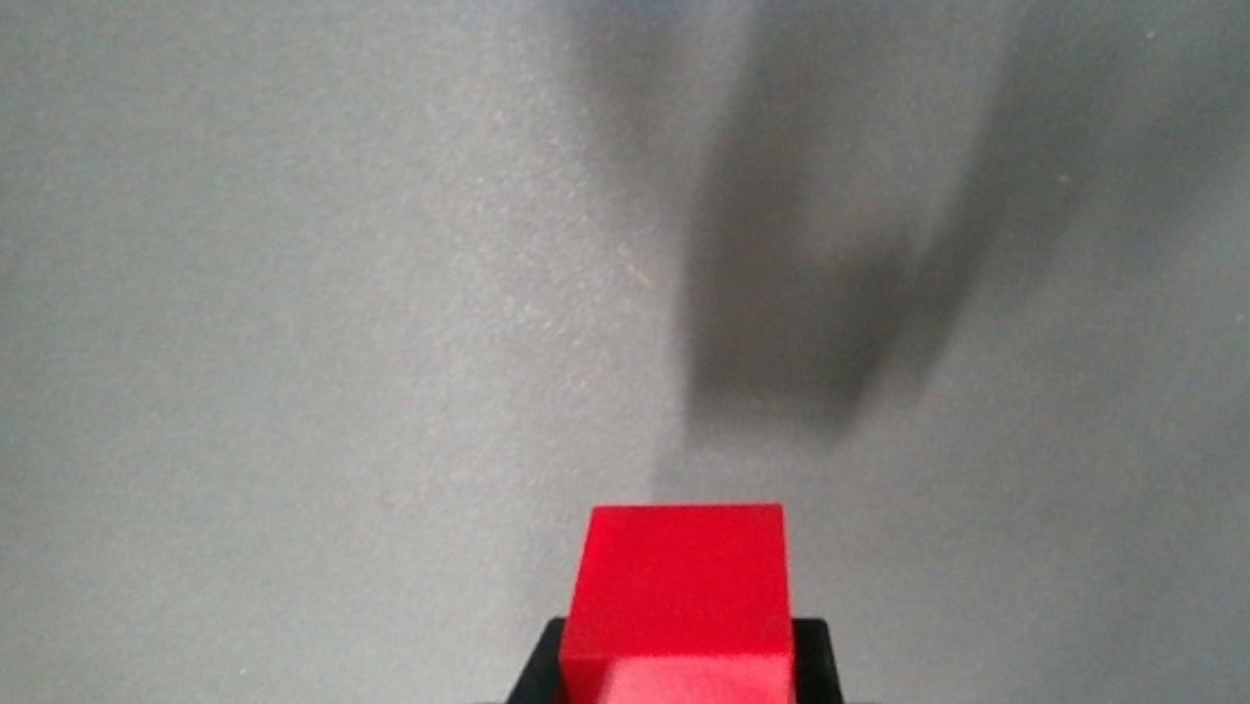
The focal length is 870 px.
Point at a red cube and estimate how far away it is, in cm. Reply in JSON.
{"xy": [677, 653], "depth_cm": 12.5}
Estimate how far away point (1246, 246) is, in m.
0.167
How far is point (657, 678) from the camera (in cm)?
12.7
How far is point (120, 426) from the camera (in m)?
0.194
